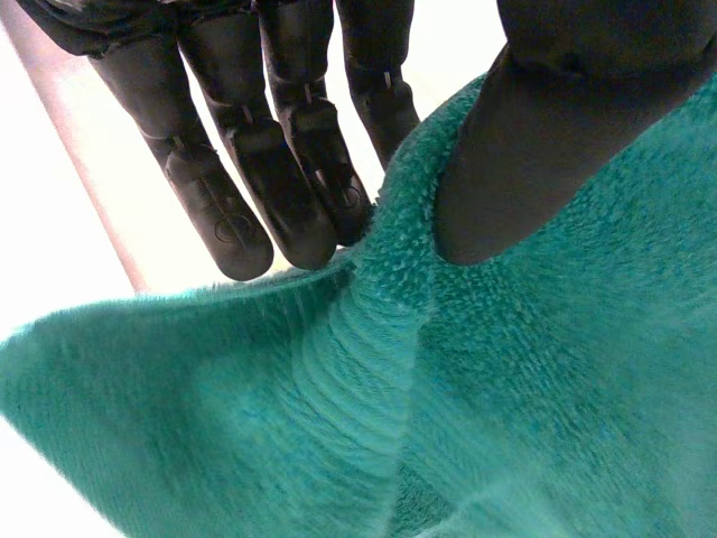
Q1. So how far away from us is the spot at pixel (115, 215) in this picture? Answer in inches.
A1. Somewhere near 29.0 inches.

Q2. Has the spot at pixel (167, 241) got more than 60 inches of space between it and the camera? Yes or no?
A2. no

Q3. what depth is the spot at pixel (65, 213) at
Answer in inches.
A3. Somewhere near 27.7 inches.

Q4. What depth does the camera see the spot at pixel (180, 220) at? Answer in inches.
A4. Estimated at 28.7 inches.

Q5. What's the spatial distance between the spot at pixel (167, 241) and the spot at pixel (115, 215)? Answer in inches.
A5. 4.3 inches or so.

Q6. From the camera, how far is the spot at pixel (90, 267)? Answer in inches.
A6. Depth: 26.7 inches.

